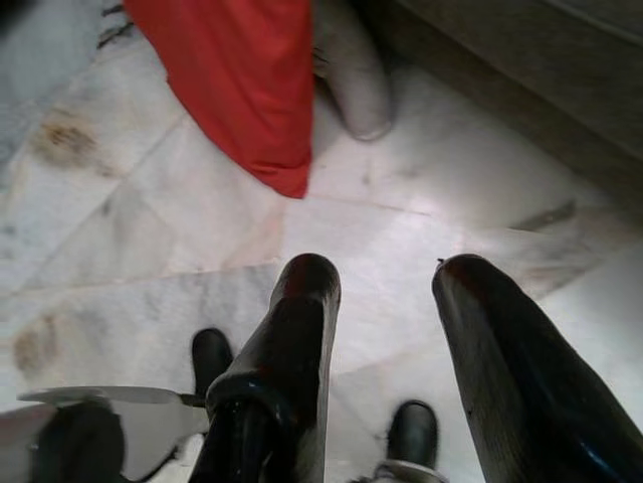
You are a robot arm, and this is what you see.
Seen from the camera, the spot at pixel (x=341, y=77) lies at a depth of 62.4 cm.
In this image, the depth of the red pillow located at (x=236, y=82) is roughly 51.8 cm.
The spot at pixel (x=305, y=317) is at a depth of 7.1 cm.
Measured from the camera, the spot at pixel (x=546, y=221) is 62.6 cm away.
